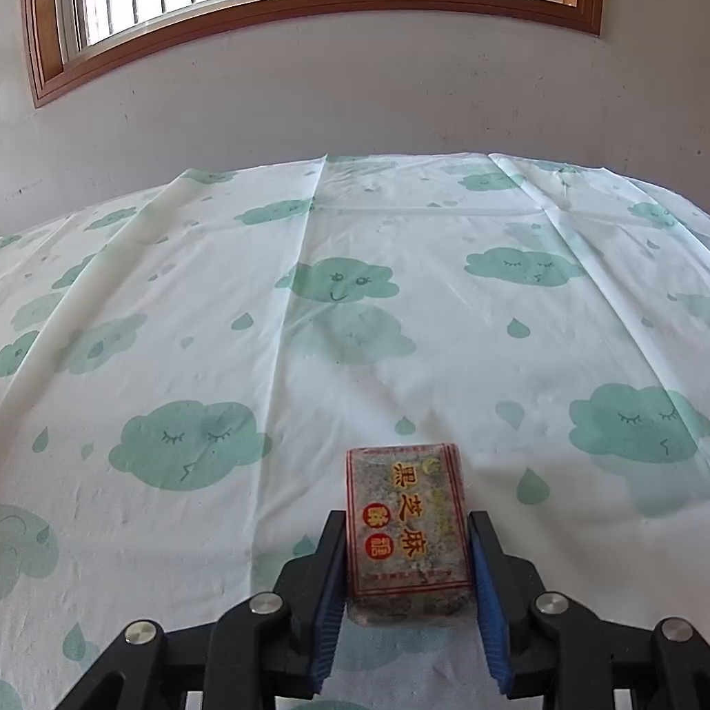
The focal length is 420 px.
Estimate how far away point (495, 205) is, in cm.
29.7
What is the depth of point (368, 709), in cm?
9.5
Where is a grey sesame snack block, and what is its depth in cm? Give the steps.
Position in the image: (406, 512)
Endpoints: (347, 535), (465, 533)
Apparent size = √((465 − 347)² + (535 − 533)²) = 118 px
Physical size ≈ 3.0 cm
Depth = focal length × physical size ÷ apparent size = 420 × 3.0 ÷ 118 = 10.7 cm
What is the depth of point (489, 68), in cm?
75.5
